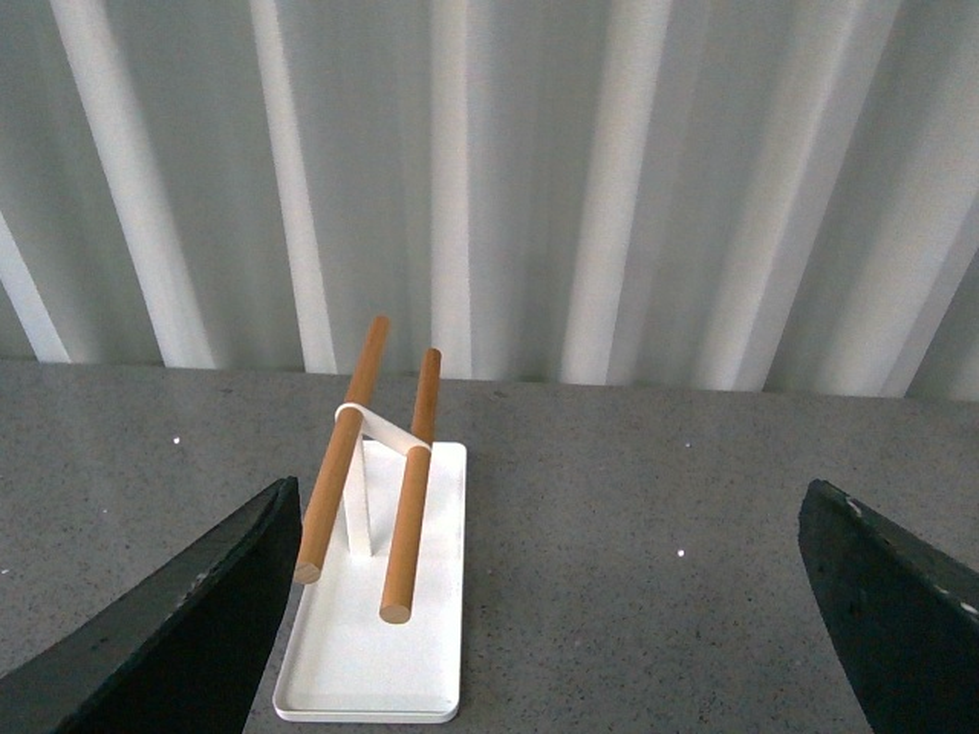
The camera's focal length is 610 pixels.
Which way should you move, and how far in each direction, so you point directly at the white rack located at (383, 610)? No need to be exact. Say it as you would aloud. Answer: six centimetres to the left, seventeen centimetres down
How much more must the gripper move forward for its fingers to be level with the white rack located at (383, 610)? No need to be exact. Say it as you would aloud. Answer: twelve centimetres
